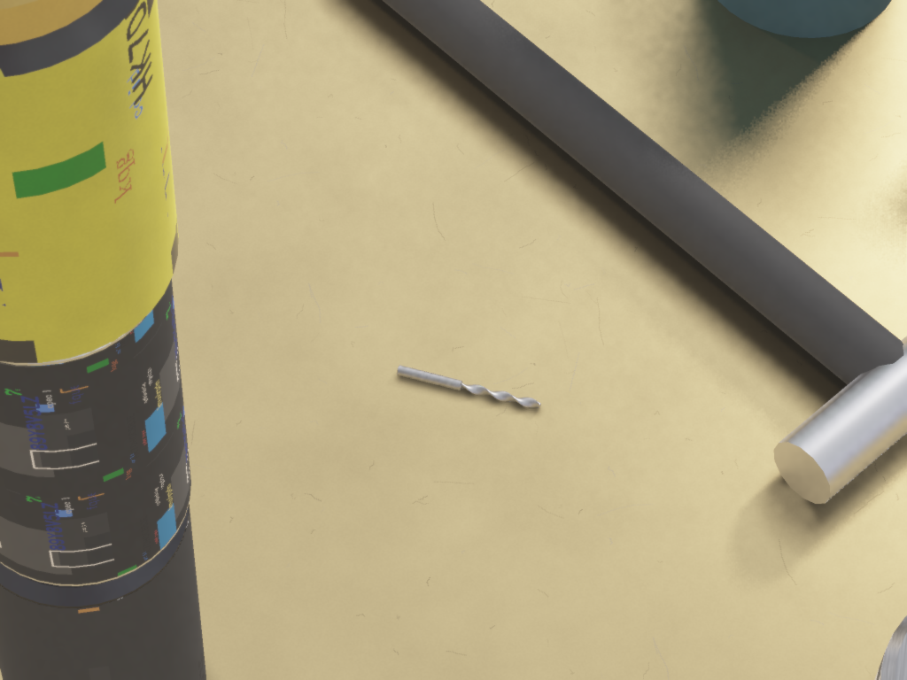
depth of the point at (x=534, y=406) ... 0.928 m
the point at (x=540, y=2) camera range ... 1.044 m
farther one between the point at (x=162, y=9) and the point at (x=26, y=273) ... the point at (x=162, y=9)
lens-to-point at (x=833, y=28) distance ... 1.035 m
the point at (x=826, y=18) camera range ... 1.028 m
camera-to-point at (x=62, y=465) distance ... 0.684 m
